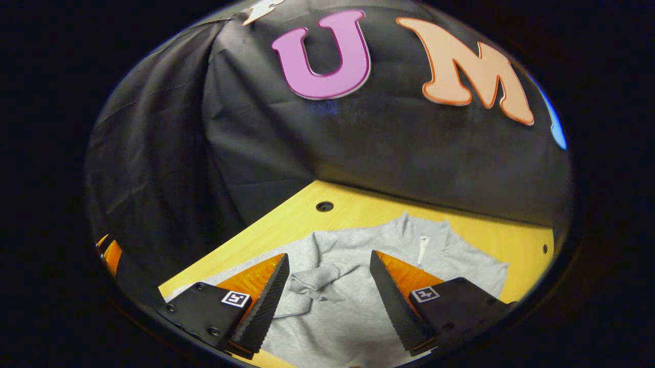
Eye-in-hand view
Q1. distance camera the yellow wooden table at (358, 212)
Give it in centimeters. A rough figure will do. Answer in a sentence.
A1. The camera sees the yellow wooden table at (358, 212) at a depth of 45 centimeters.

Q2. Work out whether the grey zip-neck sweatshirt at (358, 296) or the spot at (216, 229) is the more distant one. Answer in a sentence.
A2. Of the two, the grey zip-neck sweatshirt at (358, 296) and the spot at (216, 229), the farther is the spot at (216, 229).

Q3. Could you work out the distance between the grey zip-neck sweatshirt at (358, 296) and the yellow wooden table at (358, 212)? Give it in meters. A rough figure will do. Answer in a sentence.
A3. The distance from the grey zip-neck sweatshirt at (358, 296) to the yellow wooden table at (358, 212) is 0.27 meters.

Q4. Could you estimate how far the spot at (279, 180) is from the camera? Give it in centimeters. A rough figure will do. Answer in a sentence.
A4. In camera coordinates, the spot at (279, 180) has a depth of 62 centimeters.

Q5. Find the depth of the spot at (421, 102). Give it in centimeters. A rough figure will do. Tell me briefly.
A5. The spot at (421, 102) sits 29 centimeters from the camera.

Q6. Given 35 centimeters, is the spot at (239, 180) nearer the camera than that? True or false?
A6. False

